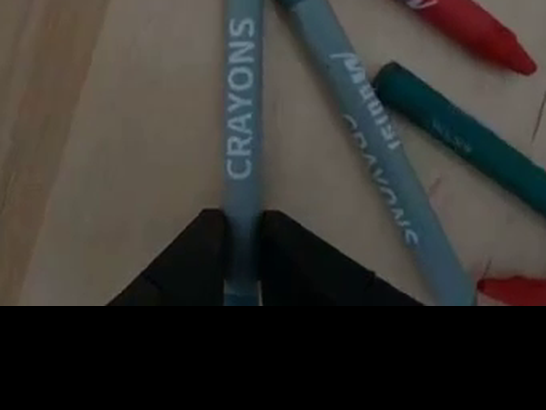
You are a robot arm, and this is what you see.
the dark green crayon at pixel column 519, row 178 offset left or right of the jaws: 6 centimeters to the right.
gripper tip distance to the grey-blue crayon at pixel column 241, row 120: 3 centimeters.
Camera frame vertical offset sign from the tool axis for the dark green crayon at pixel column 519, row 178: Up.
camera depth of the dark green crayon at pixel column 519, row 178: 11 centimeters.
